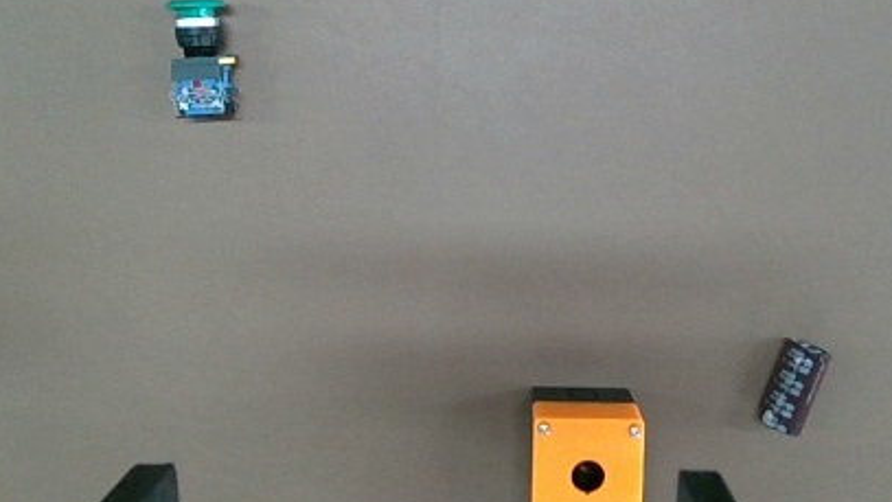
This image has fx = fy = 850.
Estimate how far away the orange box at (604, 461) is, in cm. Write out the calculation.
Real size: about 7.1 cm
Opposite edges: (533, 461), (643, 461)
Apparent size = 643 - 533 = 110 px
Depth = focal length * real size / apparent size = 850 * 7.1 / 110 = 54.9 cm
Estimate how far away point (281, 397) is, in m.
0.62
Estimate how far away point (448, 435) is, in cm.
61.7
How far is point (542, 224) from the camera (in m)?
0.60
